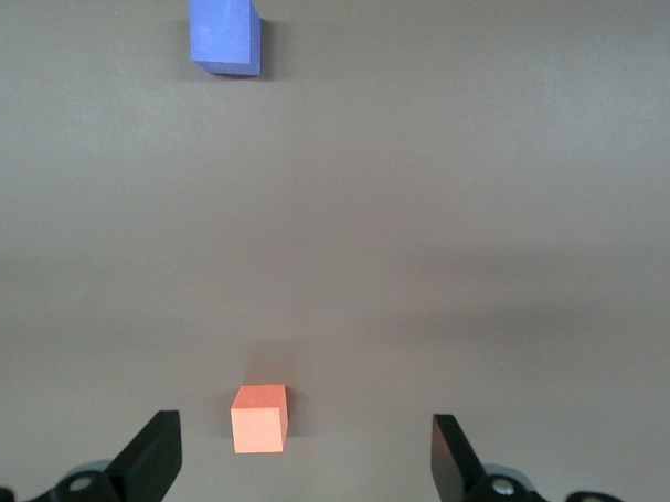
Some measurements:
Input: Should the hand be moved left or right to match up with the orange block at (258, 410)? Answer in JSON.
Output: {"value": "left"}
Input: how much do we translate the arm in the plane normal to the approach direction to target the blue block at (226, 35)
[cm] Answer in JSON. Count left and down as positive.
Output: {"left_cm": 9.6, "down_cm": -25.5}
Input: Along the gripper's pointing direction, would the orange block at (258, 410) lie beyond a 80cm advance? Answer in JSON.
Output: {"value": false}
Input: How far ahead of the fingertips, along the approach axis, is the blue block at (226, 35), in cm? Answer in JSON.
Output: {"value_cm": 28.5}
